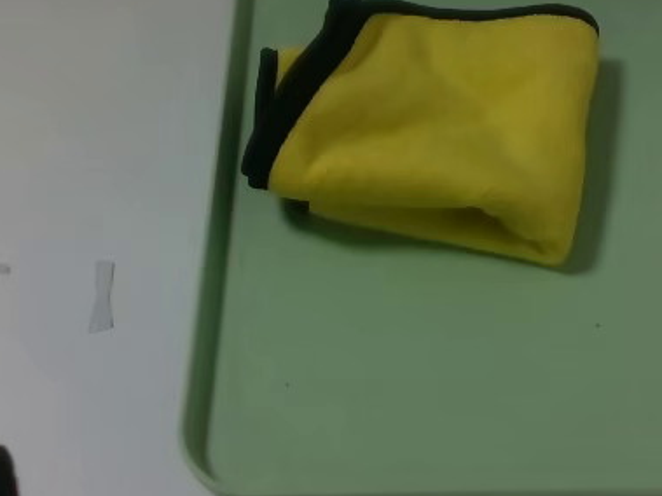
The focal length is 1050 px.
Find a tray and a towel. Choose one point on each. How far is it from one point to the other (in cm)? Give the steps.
Tray: pixel (505, 397), depth ≈ 43.8 cm
Towel: pixel (444, 144), depth ≈ 49.3 cm
Gap across the image ≈ 11.3 cm
Depth gap = 49.3 - 43.8 = 5.5 cm
Straight-line distance = √(gap across the image² + depth gap²) = √(11.3² + 5.5²) = 12.6 cm
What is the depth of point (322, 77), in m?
0.501
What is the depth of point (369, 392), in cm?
44.0
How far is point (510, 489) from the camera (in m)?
0.407
